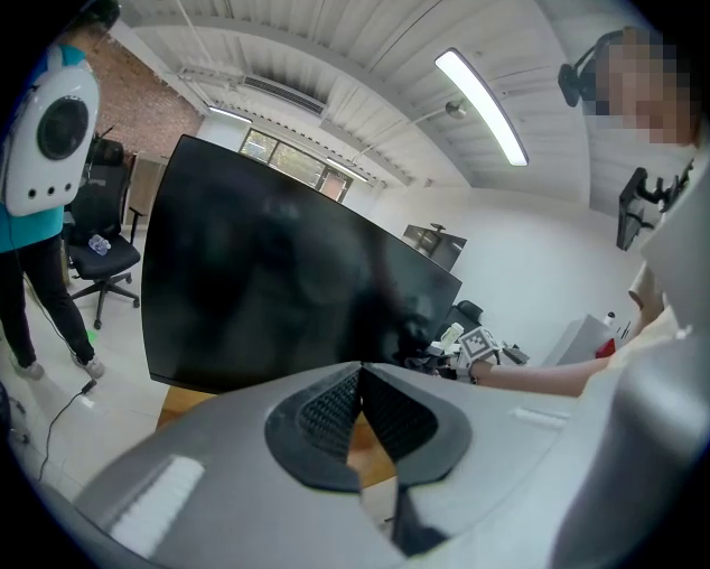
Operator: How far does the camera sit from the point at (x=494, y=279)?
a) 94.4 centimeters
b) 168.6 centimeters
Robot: b
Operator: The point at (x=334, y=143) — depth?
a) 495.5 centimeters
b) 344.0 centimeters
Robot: b
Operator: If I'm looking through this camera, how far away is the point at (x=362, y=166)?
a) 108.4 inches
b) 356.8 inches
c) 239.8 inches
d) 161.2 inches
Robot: d
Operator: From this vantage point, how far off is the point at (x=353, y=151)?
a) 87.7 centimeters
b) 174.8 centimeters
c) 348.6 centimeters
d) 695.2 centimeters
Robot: c
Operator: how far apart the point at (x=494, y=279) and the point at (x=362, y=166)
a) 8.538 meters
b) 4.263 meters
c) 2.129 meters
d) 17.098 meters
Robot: b
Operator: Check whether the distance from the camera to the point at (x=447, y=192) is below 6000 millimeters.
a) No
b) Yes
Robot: b
